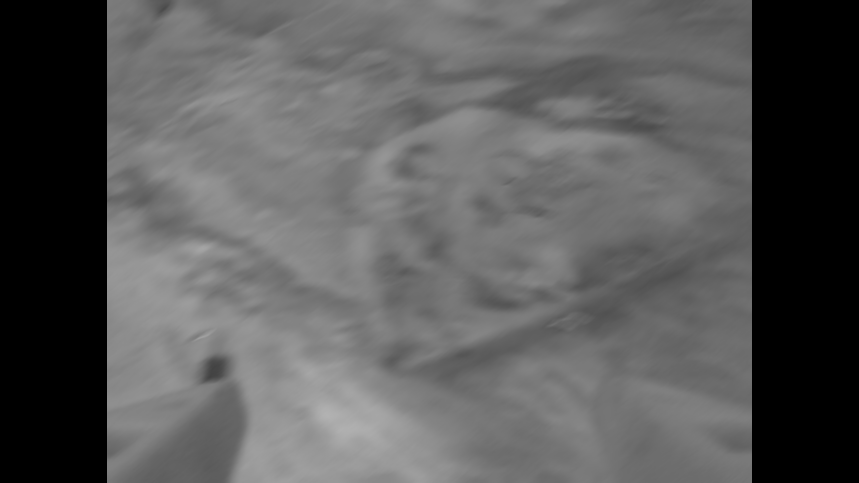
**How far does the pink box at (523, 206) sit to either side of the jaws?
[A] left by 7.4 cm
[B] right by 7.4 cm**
[B] right by 7.4 cm

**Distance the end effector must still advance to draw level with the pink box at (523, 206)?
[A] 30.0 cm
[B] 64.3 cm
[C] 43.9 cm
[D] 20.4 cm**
[D] 20.4 cm

